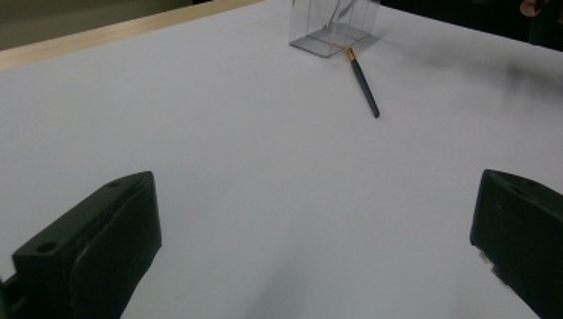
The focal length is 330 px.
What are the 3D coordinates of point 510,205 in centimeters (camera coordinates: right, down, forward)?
(5.5, 1.1, 7.8)

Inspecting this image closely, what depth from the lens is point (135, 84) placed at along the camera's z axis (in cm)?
30.9

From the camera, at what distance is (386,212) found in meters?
0.22

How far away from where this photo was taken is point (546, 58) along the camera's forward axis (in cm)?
45.6

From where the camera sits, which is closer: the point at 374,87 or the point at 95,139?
the point at 95,139

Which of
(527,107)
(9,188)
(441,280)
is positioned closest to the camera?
(441,280)

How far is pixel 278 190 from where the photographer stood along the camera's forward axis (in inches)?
8.78

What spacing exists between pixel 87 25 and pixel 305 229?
1616 mm

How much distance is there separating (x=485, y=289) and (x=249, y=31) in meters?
0.38

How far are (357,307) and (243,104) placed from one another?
197mm

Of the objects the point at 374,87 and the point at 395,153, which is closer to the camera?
the point at 395,153

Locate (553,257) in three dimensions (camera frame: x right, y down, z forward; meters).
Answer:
(0.056, 0.020, 0.068)

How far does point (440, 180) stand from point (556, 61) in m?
0.36

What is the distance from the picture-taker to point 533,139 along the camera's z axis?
30.0 cm

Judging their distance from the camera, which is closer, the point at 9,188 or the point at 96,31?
the point at 9,188

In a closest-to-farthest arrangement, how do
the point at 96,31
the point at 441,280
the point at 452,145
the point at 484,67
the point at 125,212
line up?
the point at 125,212, the point at 441,280, the point at 452,145, the point at 484,67, the point at 96,31

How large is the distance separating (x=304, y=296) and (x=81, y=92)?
0.26 meters

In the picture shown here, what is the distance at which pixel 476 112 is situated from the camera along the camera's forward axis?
1.079 ft

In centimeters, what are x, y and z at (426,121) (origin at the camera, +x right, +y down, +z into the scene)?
(13.5, -3.5, 30.7)

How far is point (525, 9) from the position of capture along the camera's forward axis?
1.154 feet

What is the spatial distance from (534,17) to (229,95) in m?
0.34

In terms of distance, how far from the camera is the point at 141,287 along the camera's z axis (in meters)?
0.16

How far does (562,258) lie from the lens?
66mm
